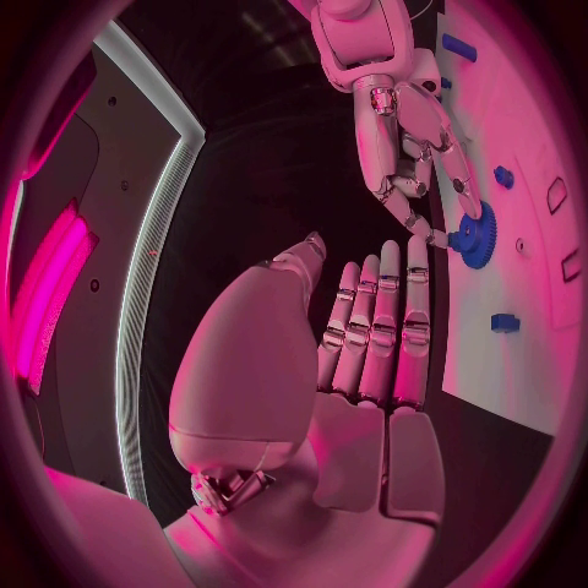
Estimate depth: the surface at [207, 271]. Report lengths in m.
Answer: The surface at [207, 271] sits about 0.867 m away.
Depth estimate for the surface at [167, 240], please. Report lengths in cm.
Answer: I'd estimate 113.9 cm.
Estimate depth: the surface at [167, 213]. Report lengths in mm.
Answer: It's about 1178 mm away.
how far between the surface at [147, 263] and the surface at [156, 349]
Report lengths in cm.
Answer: 57.5 cm or so.
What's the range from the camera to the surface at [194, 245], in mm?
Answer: Somewhere near 970 mm.
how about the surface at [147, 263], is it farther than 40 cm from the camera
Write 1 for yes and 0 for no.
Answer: 1
